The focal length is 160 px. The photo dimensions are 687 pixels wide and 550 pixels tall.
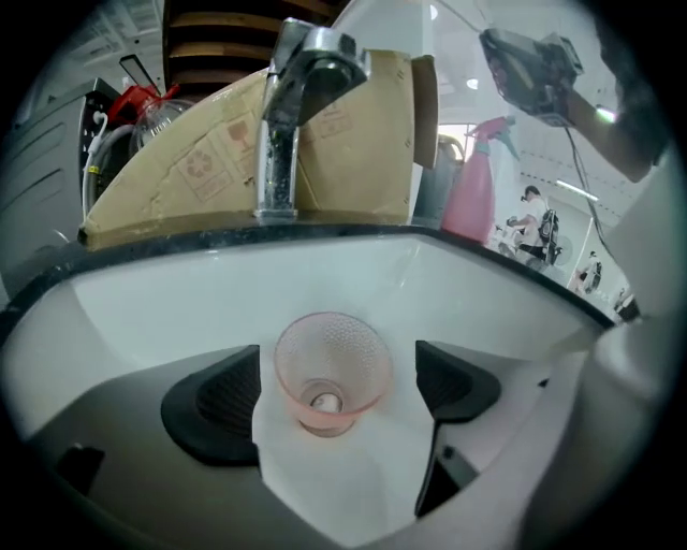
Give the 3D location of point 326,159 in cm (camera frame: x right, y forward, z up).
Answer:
(-2.0, 20.9, 16.2)

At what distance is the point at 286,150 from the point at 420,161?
1.229 feet

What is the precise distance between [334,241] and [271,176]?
3.68 inches

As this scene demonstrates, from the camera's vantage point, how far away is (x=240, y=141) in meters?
0.144

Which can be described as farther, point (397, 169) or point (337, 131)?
point (397, 169)

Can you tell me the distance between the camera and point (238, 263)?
0.123m

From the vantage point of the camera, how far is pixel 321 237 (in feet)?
0.504

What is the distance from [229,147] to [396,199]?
1.055 ft

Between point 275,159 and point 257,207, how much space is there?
0.053 meters

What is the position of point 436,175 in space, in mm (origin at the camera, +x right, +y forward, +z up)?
(558, 785, 553)

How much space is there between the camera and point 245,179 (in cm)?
17.3

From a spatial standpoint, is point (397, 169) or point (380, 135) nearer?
point (380, 135)

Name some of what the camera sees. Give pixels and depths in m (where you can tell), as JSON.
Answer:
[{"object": "pink spray bottle", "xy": [472, 182], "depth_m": 0.181}, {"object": "faucet", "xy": [289, 117]}, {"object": "small pink glass cup", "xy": [329, 365]}]

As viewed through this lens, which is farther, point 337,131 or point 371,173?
point 371,173

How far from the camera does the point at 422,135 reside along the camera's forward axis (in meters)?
0.283

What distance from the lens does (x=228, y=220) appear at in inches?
5.05

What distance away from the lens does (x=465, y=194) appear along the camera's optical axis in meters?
0.192

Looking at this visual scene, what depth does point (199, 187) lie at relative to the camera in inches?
5.73
